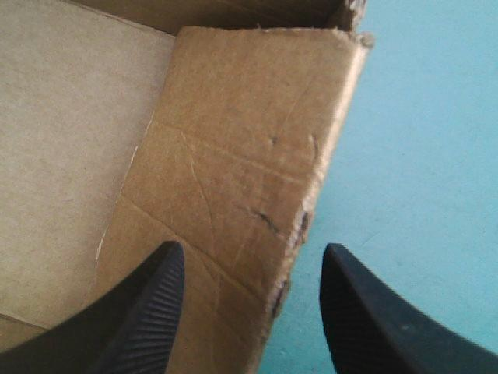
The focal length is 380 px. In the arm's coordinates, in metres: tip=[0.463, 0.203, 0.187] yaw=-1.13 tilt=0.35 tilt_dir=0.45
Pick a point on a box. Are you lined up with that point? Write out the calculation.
Box: pixel (121, 164)
Going straight down, the gripper lands at: (252, 270)
Offset right in the image ≈ -0.071 m
Offset up in the image ≈ 0.032 m
Image right, in the arm's axes = (cos(yaw), sin(yaw)) = (cos(-1.13), sin(-1.13)) = (0.427, -0.904)
Image up, in the arm's axes = (-sin(yaw), cos(yaw)) = (0.904, 0.427)
Move = offset right * image right + offset up * image up = -0.071 * (0.427, -0.904) + 0.032 * (0.904, 0.427) = (-0.001, 0.078) m
Goal = tip + move = (0.463, 0.203) + (-0.001, 0.078) = (0.462, 0.281) m
Distance to move = sqrt((-0.001)^2 + 0.078^2) = 0.078 m
Lined up (within 0.02 m)? 0.078 >= 0.02, so no
